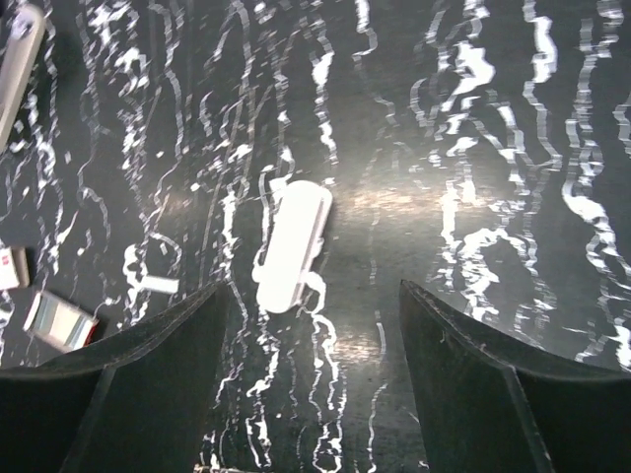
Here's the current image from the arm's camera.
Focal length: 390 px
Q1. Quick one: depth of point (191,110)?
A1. About 14.1 inches.

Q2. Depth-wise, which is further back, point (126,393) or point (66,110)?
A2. Point (66,110).

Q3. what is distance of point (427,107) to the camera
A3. About 12.6 inches.

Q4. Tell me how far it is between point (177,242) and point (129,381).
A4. About 11.9 inches.

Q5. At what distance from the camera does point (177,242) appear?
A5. About 14.1 inches.

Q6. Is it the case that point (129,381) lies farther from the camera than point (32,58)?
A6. No.

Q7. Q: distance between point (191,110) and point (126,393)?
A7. About 13.1 inches.

